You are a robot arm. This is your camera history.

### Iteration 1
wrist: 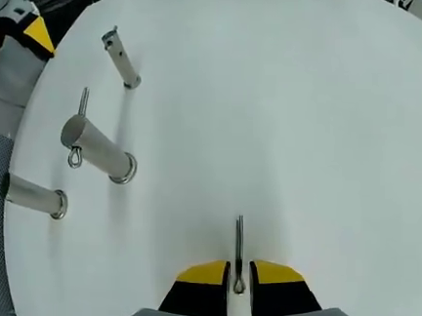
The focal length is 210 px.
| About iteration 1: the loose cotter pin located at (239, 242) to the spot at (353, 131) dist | 0.132 metres |

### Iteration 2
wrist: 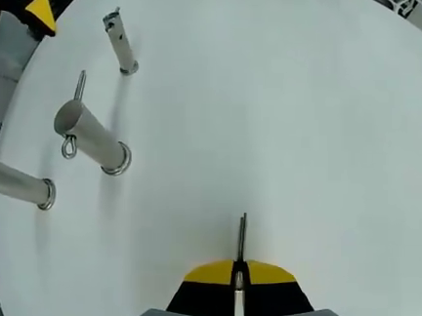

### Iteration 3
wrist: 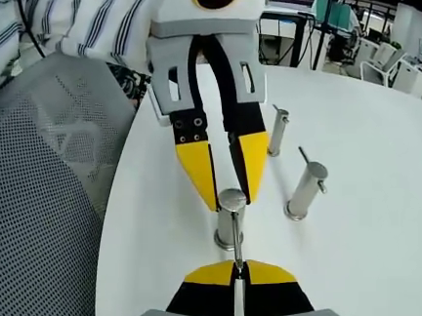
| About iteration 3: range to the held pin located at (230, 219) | 0.133 metres |
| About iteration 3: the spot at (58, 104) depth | 0.196 metres |
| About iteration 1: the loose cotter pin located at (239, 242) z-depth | 0.122 metres |
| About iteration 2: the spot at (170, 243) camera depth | 0.122 metres |
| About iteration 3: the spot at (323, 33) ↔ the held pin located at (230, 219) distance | 1.930 metres |
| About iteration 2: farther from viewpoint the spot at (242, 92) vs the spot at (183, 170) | The spot at (242, 92) |
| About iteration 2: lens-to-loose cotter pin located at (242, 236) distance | 0.123 metres |
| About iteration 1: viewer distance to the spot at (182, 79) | 0.180 metres |
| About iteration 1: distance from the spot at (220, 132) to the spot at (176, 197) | 0.058 metres |
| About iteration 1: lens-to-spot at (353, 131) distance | 0.145 metres |
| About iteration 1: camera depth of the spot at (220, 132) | 0.154 metres |
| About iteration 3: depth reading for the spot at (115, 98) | 0.305 metres |
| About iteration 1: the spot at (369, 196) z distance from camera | 0.123 metres |
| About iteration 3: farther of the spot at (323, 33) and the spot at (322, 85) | The spot at (323, 33) |
